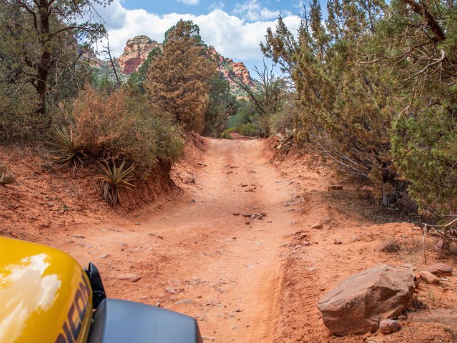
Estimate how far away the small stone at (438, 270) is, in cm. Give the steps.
Endpoints: (427, 270), (451, 267)
Actual span ~ 27.6 cm
Span in the image = sqrt((451 - 427)**2 + (270 - 267)**2) = 24 px
Focal length ~ 440 px
Depth = focal length * actual span / span in the image = 440 * 27.6 / 24 = 506.0 cm
